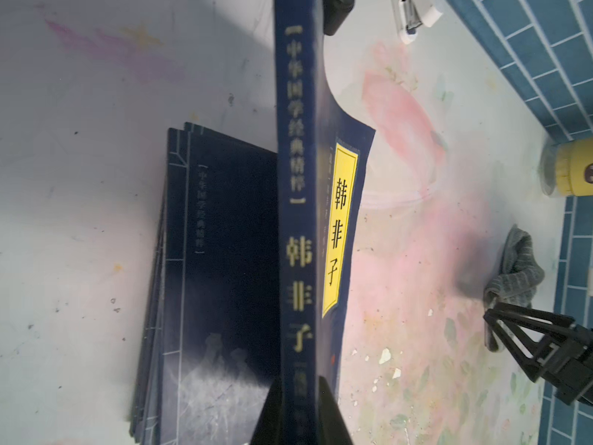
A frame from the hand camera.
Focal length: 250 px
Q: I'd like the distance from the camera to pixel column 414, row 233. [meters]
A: 0.326 m
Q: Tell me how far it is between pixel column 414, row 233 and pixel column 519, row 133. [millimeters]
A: 362 mm
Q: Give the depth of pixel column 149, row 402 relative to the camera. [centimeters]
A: 14.3 cm
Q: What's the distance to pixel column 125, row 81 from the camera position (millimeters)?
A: 172 mm
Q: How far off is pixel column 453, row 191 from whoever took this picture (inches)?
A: 14.6 in
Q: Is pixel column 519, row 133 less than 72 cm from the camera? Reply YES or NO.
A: YES
